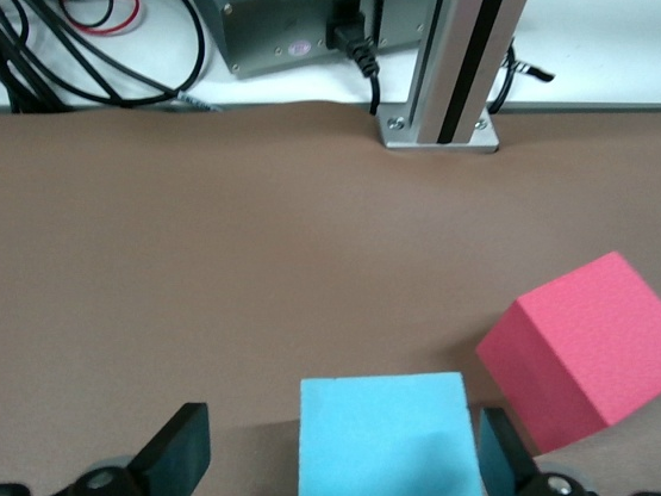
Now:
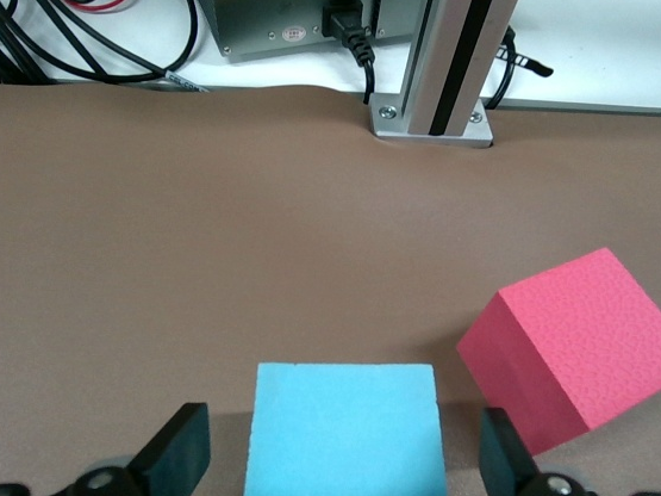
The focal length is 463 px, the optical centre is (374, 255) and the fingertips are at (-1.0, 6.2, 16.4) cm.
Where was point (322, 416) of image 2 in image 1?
[363, 425]
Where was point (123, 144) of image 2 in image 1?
[143, 168]
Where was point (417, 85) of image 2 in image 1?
[425, 96]
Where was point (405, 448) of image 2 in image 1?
[440, 452]
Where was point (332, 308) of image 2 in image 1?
[357, 317]
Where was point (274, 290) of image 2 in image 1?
[300, 302]
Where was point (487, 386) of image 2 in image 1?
[507, 386]
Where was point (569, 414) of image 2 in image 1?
[589, 412]
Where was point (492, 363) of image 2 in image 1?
[511, 364]
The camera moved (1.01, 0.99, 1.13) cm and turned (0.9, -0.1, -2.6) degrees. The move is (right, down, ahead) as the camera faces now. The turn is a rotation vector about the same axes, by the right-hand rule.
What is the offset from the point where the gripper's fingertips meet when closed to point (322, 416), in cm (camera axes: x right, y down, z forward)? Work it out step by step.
Match in image 1: (363, 425)
Lens distortion: small
Corrected for the turn = (363, 425) rotated by (-0.9, 0.1, 2.6) degrees = (356, 433)
Shift in x = 356 - 322 = 34 px
Pixels from centre = 356 - 374 = -18 px
Depth = (focal length × move right - pixels from centre × move ahead) / shift = (463 × 1.01 - (-18) × 1.13) / 34 = (467.63 - (-20.34)) / 34 = 487.97 / 34 = 14.4 cm
Right of the camera = (x - centre x) × depth / focal length = (322 - 374) × 14.4 / 463 = -1.6 cm
Down from the camera = (y - centre y) × depth / focal length = (416 - 255) × 14.4 / 463 = 5.0 cm
From the fingertips = (right, down, depth) - fingertips = (-1.6, 5.0, 14.4) - (-1.0, 6.2, 16.4) = (-0.6, -1.2, -2.0) cm
Between the fingers? maybe
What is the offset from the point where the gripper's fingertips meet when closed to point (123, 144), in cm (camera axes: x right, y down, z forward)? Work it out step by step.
Match in image 1: (143, 168)
Lens distortion: small
Corrected for the turn = (143, 168) rotated by (-0.9, 0.1, 2.6) degrees = (149, 165)
Shift in x = 149 - 123 = 26 px
Pixels from centre = 149 - 374 = -225 px
Depth = (focal length × move right - pixels from centre × move ahead) / shift = (463 × 1.01 - (-225) × 1.13) / 26 = (467.63 - (-254.25)) / 26 = 721.88 / 26 = 27.8 cm
Right of the camera = (x - centre x) × depth / focal length = (123 - 374) × 27.8 / 463 = -15.1 cm
Down from the camera = (y - centre y) × depth / focal length = (144 - 255) × 27.8 / 463 = -6.7 cm
From the fingertips = (right, down, depth) - fingertips = (-15.1, -6.7, 27.8) - (-1.0, 6.2, 16.4) = (-14.1, -12.9, 11.4) cm
Between the fingers? no
